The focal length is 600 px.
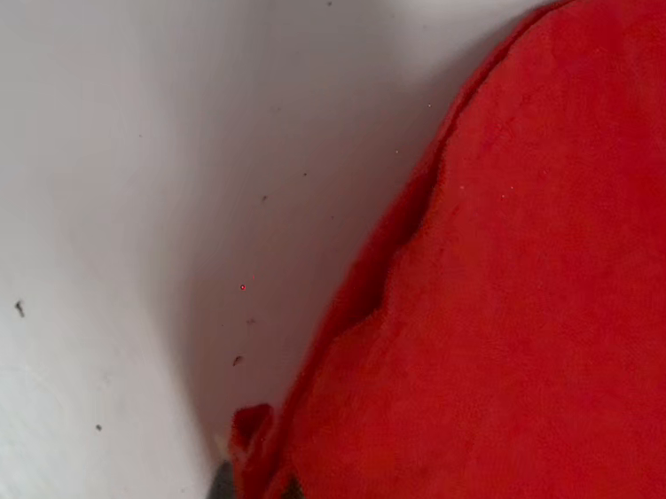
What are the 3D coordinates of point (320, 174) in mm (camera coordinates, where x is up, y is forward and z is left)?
(21, 175, 5)

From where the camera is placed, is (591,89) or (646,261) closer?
(591,89)

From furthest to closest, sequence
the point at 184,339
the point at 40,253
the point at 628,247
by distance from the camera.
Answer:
the point at 628,247, the point at 184,339, the point at 40,253

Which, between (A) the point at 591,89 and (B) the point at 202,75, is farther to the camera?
(A) the point at 591,89

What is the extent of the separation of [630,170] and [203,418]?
6.47 inches

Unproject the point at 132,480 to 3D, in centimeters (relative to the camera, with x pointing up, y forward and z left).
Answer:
(-6.0, 17.4, 5.8)

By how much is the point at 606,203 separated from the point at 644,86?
0.04 m

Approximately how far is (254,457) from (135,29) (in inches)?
4.65

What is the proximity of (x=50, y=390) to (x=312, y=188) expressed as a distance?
0.09 m

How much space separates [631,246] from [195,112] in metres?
0.17

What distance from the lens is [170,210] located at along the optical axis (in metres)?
0.16

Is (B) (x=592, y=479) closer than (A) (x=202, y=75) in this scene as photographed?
No

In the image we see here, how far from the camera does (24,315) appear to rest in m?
0.14

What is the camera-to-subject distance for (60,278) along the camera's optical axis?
0.15 m

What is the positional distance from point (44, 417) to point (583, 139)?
0.18 metres

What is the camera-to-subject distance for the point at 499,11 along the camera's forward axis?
19.1 centimetres

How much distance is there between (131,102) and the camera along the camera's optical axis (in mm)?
142

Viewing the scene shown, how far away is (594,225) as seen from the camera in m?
0.22

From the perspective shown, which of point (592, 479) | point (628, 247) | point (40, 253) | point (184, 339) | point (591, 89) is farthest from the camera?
point (592, 479)

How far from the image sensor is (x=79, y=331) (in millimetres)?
153

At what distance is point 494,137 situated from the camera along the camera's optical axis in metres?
0.20

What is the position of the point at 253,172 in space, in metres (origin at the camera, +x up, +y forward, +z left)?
(0.021, 0.165, 0.023)

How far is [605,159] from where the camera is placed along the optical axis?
218 mm
